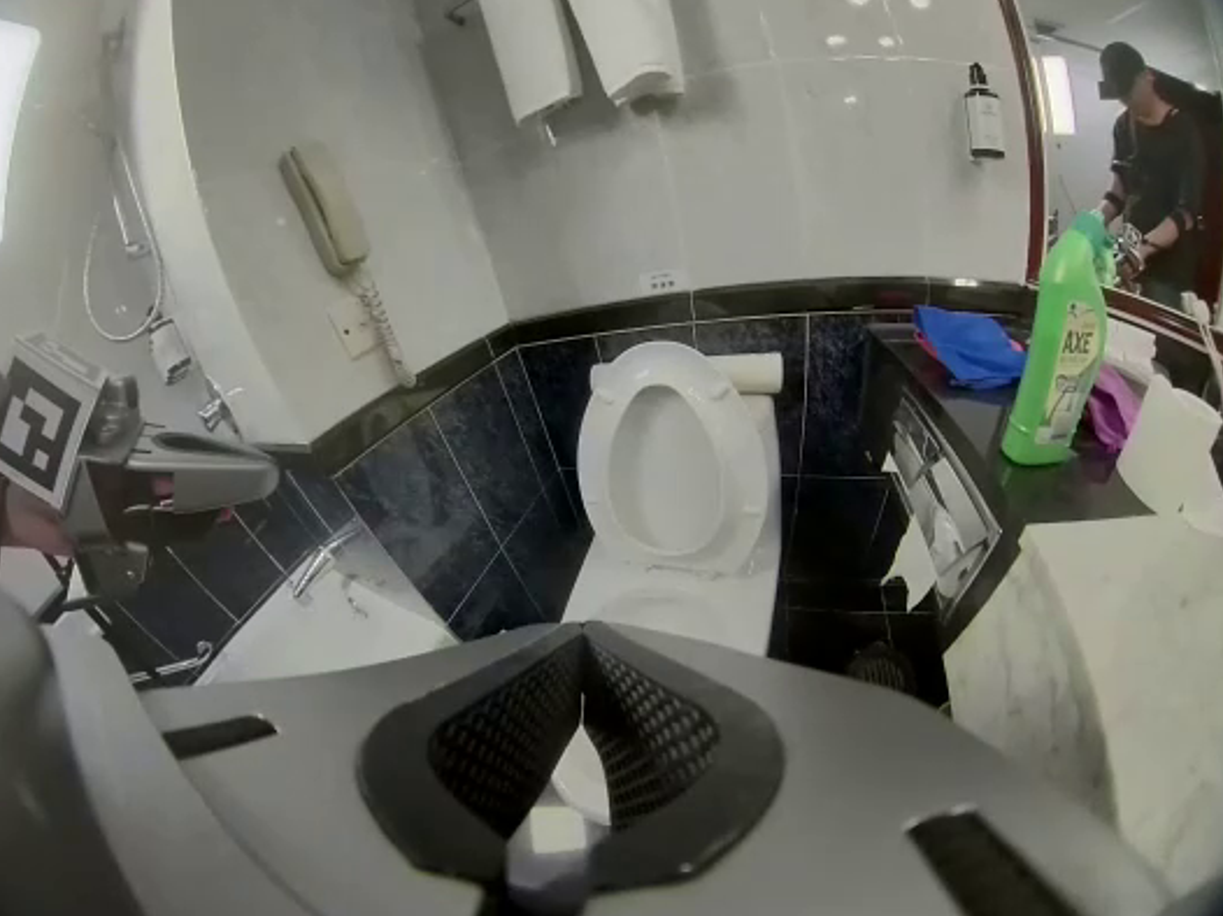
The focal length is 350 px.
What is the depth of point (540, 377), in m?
0.949
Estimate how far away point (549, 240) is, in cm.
72.2
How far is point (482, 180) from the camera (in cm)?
68.7
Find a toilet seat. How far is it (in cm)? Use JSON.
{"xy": [673, 473], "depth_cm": 65.2}
